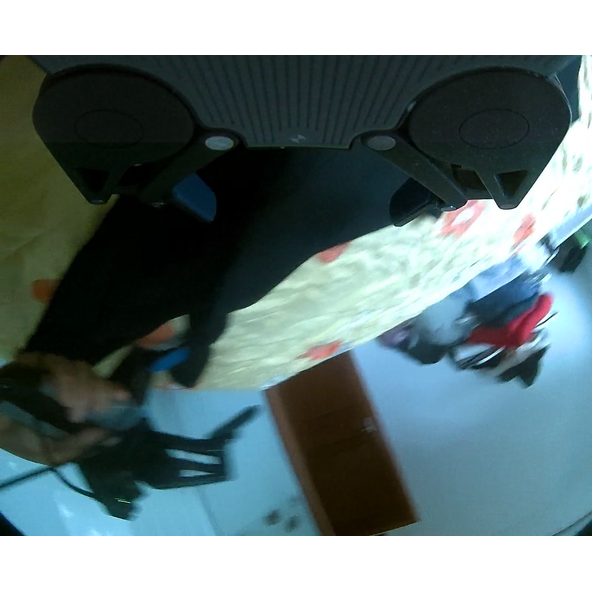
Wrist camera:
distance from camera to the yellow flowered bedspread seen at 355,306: 1.5 feet
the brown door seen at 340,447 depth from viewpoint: 7.0 feet
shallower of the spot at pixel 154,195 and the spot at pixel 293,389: the spot at pixel 154,195
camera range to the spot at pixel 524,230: 1.5 feet
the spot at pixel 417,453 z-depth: 6.2 feet
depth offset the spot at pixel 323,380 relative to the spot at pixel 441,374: 1.2 feet
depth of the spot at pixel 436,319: 5.6 feet
